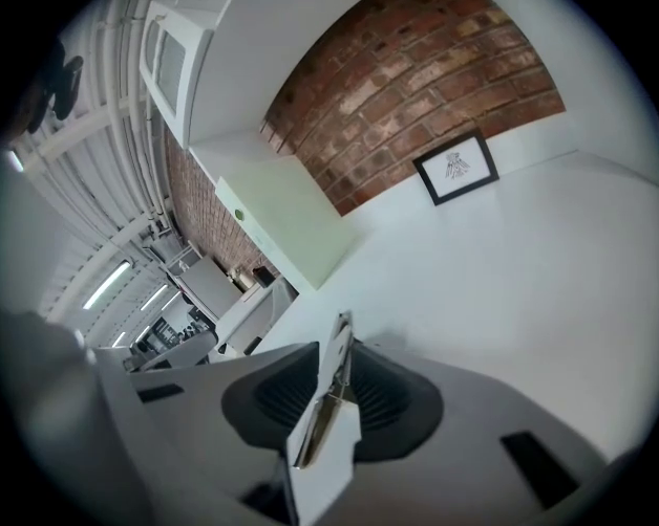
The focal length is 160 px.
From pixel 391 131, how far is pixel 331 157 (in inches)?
7.96

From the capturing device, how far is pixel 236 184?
11.00 inches

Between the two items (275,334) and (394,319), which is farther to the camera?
(275,334)

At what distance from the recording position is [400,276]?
0.212 metres

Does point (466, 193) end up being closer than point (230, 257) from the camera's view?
Yes

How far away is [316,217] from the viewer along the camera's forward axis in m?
0.403

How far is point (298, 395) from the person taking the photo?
0.260 feet

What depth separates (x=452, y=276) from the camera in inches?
5.85

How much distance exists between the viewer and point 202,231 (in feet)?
5.363

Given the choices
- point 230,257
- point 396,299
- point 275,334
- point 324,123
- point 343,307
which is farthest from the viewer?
point 230,257

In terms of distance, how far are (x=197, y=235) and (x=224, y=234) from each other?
1.081 metres

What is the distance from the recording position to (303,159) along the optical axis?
1.643 feet

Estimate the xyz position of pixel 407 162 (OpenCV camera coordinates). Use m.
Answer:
(0.208, -0.270, 0.357)

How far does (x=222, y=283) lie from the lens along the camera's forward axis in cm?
196.9

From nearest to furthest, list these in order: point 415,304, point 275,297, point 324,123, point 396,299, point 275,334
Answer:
point 415,304 < point 396,299 < point 275,334 < point 324,123 < point 275,297

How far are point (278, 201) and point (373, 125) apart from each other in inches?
12.78

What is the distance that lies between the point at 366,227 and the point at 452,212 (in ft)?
0.824

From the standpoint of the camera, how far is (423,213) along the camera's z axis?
0.321 meters

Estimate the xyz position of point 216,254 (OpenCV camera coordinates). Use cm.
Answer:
(-149.9, -12.1, 185.6)

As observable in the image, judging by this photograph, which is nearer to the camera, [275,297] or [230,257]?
[275,297]

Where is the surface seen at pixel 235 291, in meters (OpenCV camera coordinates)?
(-1.334, 0.406, 2.046)

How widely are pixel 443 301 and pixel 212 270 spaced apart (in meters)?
2.494

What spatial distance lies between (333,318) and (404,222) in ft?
0.896
